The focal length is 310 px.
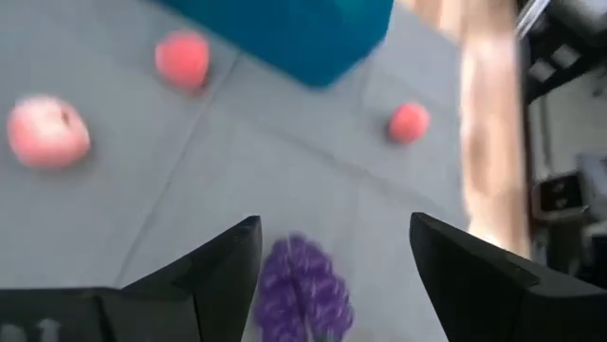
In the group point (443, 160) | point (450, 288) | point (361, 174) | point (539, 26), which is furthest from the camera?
point (539, 26)

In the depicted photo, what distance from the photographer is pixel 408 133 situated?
0.827ft

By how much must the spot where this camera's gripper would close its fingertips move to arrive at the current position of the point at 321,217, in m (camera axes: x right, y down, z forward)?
(0.001, 0.011, 0.105)

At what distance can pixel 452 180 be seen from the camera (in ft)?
0.942

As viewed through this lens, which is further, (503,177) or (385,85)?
(503,177)

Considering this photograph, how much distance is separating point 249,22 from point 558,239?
0.333 m

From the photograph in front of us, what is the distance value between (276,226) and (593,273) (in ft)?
0.926

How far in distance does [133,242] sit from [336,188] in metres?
0.134

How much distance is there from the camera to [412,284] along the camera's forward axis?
22.7cm

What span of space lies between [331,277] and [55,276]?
13.4 cm

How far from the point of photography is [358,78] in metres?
0.280

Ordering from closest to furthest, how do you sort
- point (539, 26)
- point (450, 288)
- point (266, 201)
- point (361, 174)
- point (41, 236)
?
point (450, 288) < point (41, 236) < point (266, 201) < point (361, 174) < point (539, 26)

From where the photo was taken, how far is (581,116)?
8.478 feet

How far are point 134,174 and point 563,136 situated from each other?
2.970 metres

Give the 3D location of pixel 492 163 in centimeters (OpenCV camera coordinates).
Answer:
(20.0, -1.1, 32.7)

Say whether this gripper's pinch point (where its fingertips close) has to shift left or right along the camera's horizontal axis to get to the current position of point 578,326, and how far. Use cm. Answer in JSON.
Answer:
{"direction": "right", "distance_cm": 3.2}

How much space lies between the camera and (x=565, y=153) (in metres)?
2.222

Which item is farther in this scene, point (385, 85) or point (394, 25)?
point (394, 25)

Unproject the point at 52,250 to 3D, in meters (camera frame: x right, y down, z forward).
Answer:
(-0.122, 0.037, 0.146)

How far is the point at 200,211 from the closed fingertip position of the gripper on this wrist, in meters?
0.102

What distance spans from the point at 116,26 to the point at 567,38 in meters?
0.726

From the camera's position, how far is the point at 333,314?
5.84 inches

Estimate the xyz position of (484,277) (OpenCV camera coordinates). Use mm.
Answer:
(40, 23, 68)

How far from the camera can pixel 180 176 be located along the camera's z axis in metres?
0.183

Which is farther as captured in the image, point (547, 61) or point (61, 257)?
point (547, 61)

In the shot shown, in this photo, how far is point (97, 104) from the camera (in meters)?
0.177

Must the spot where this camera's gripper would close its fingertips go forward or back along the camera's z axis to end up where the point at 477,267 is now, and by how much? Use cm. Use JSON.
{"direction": "back", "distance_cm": 4.0}
